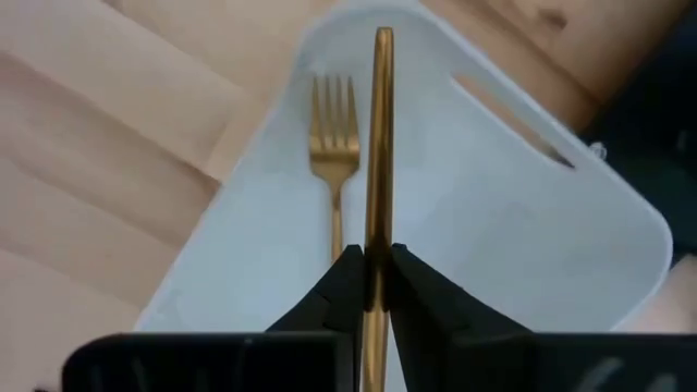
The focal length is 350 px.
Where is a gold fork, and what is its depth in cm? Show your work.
Location: (334, 121)
Endpoints: (310, 168), (357, 168)
Apparent size = 357 - 310 = 47 px
Actual size ≈ 2.2 cm
Distance from the camera = focal length · actual size / apparent size = 350 · 2.2 / 47 = 16.4 cm
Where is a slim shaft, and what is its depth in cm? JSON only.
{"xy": [380, 233], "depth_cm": 10.0}
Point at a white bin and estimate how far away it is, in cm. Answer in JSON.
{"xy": [512, 207], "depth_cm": 19.1}
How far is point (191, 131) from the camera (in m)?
0.169
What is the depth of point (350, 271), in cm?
8.4
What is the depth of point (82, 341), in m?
0.206
